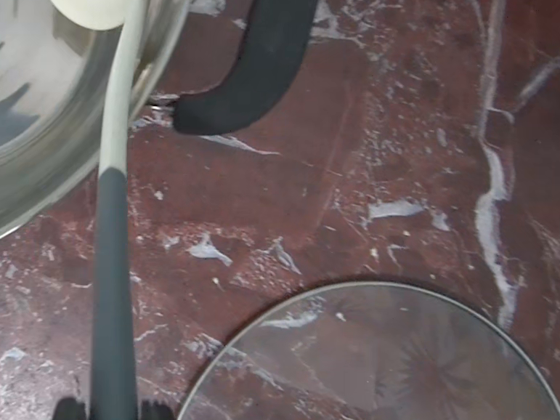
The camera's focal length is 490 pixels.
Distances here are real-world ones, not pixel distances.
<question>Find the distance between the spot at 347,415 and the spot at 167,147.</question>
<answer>0.177 metres</answer>
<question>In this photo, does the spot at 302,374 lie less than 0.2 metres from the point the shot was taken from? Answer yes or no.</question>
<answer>no</answer>
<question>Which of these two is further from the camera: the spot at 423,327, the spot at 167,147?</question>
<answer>the spot at 423,327</answer>
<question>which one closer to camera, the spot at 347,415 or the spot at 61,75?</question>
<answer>the spot at 61,75</answer>
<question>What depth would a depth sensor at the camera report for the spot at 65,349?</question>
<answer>0.263 metres</answer>
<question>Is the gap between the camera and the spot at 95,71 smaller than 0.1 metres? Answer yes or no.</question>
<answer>no</answer>
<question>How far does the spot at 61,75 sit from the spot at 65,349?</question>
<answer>0.145 metres</answer>
